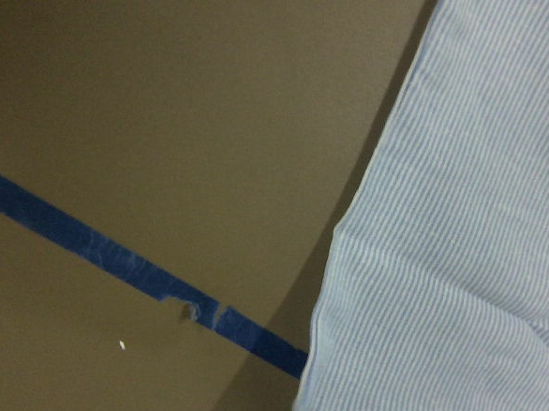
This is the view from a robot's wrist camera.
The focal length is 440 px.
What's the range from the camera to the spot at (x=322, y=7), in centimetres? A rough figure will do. 16 centimetres.
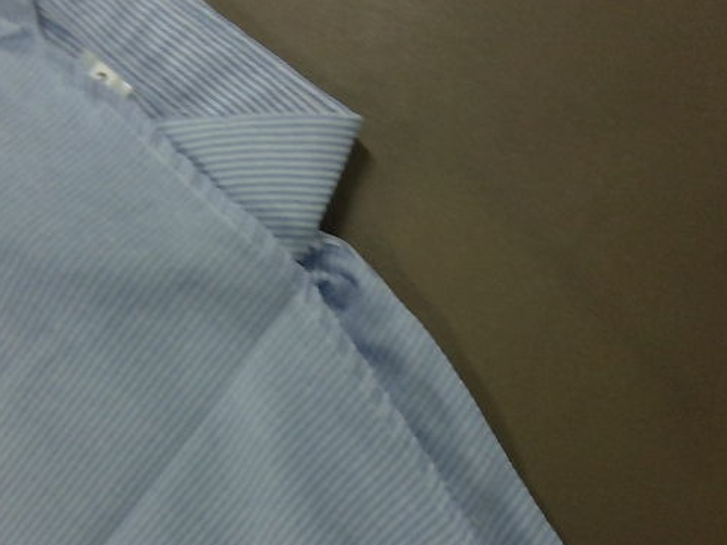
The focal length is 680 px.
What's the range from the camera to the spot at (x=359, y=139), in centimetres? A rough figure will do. 21 centimetres.
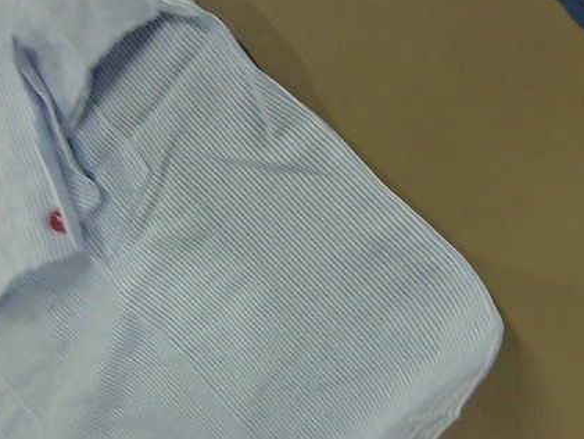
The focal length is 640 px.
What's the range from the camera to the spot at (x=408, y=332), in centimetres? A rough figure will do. 31 centimetres.
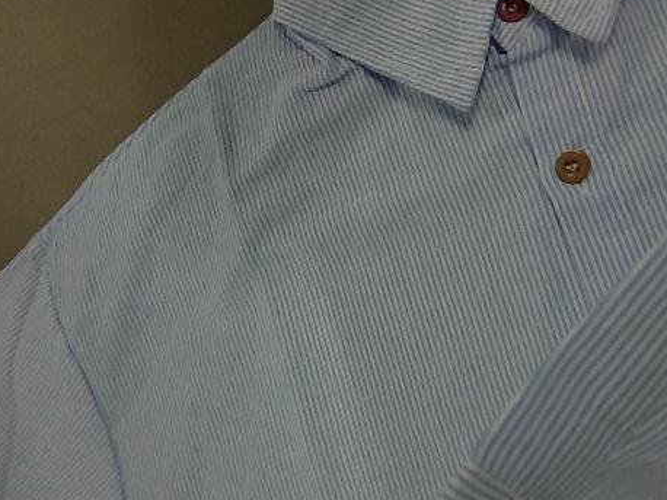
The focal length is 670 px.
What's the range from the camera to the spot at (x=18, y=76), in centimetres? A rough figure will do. 39 centimetres.
